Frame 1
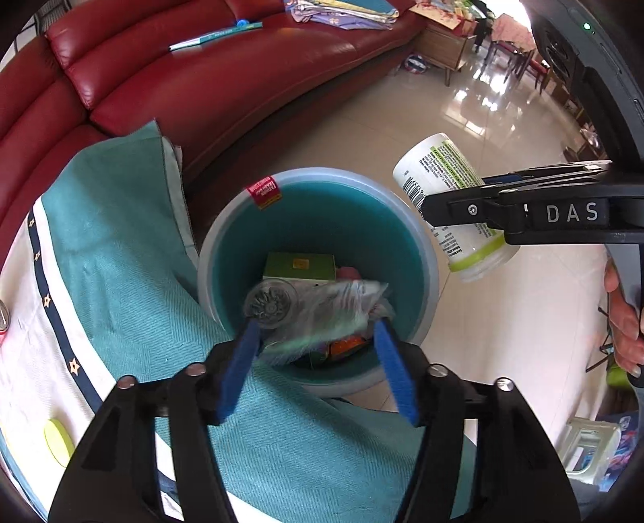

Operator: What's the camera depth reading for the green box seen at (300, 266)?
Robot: 33.4 centimeters
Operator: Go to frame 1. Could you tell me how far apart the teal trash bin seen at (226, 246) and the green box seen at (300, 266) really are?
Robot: 11.5 centimeters
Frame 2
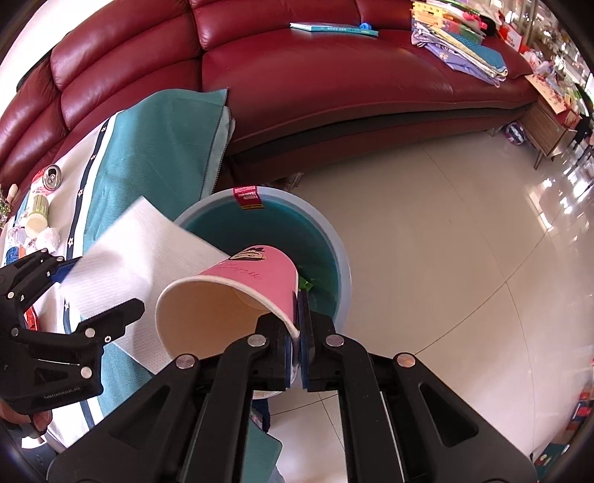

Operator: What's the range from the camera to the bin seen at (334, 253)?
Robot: 23.2 centimeters
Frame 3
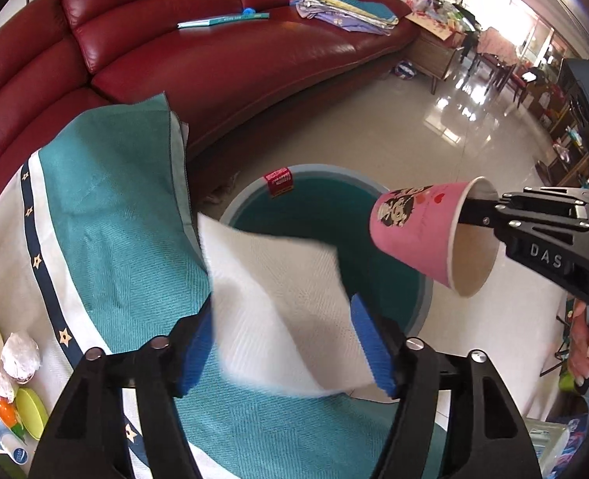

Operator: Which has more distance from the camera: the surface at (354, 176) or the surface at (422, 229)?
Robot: the surface at (354, 176)
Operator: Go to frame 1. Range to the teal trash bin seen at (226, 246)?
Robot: 24.9 centimeters
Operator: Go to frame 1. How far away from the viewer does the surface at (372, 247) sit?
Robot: 33.4 centimeters
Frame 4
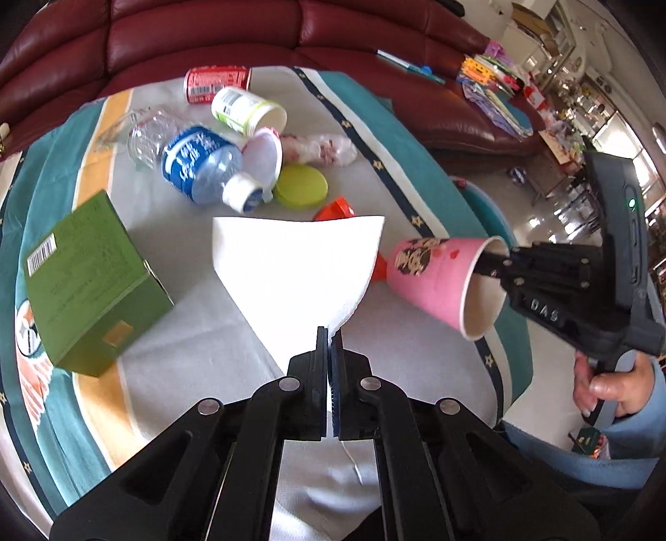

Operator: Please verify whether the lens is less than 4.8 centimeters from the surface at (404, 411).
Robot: no
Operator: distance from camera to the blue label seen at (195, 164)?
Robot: 16.7 centimeters
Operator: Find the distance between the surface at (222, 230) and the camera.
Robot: 18.2 centimeters
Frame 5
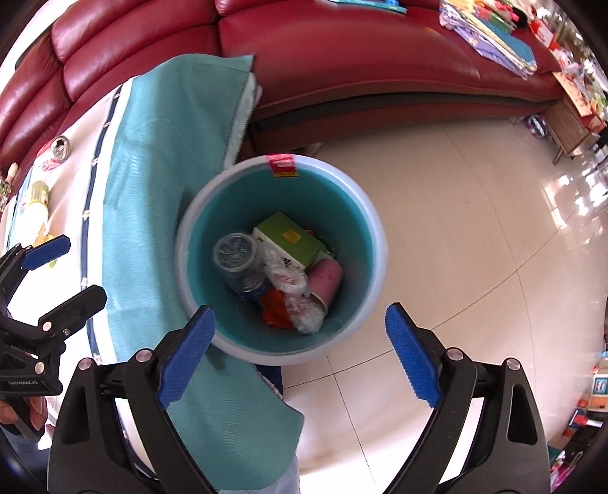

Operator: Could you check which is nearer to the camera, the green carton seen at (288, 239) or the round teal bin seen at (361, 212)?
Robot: the round teal bin
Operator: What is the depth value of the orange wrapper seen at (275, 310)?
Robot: 37.2 centimeters
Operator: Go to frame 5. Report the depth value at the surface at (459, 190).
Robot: 69.7 centimeters
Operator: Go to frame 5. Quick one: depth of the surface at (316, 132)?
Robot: 56.9 centimeters
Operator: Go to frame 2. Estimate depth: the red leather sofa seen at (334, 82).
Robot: 42.5 centimeters
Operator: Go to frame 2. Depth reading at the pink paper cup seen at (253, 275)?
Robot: 10.1 centimeters
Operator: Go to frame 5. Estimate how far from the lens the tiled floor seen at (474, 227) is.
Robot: 65.9 centimeters
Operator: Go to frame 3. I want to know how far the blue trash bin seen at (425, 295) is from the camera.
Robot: 21.8 centimeters
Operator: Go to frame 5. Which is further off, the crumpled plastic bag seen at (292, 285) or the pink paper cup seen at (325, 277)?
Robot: the pink paper cup
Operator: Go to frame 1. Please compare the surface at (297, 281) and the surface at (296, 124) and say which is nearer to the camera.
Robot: the surface at (297, 281)
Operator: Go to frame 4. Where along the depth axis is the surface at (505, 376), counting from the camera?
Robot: 22.2 centimeters
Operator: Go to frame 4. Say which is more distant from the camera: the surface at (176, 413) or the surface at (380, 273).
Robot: the surface at (380, 273)
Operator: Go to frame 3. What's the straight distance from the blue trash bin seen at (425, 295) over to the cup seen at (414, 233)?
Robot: 13.0 centimeters
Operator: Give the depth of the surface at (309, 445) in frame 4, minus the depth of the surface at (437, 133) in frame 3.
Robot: -90.9 centimeters
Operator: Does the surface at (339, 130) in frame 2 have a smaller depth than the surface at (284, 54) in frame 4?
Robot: yes
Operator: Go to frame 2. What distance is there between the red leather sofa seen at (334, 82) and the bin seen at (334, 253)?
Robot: 42.2 centimeters
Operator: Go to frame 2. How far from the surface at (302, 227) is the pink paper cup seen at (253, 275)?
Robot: 17.7 centimeters
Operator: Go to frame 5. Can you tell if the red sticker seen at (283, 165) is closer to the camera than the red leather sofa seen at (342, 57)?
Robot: yes
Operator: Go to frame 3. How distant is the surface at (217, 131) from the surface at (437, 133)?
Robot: 119.8 centimeters
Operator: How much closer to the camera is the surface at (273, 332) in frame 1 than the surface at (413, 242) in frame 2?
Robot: 42.3 centimeters
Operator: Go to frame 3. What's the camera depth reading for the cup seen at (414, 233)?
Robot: 12.5 centimeters
